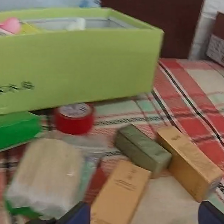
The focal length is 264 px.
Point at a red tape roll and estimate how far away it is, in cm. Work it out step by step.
Pixel: (74, 118)
Opposite edges: (53, 119), (94, 119)
Apparent size = 94 - 53 = 41 px
True size ≈ 4.5 cm
Distance from the camera = focal length · true size / apparent size = 264 · 4.5 / 41 = 29.0 cm
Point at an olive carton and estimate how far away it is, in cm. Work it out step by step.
Pixel: (143, 152)
Opposite edges: (116, 132), (166, 168)
Apparent size = √((166 - 116)² + (168 - 132)²) = 62 px
True size ≈ 6.3 cm
Distance from the camera = focal length · true size / apparent size = 264 · 6.3 / 62 = 26.8 cm
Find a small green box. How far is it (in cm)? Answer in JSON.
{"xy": [7, 133], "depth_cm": 20.4}
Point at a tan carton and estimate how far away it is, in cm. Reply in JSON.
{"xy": [118, 200], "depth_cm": 20.0}
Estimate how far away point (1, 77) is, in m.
0.228
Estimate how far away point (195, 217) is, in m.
0.234
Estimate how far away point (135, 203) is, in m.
0.202
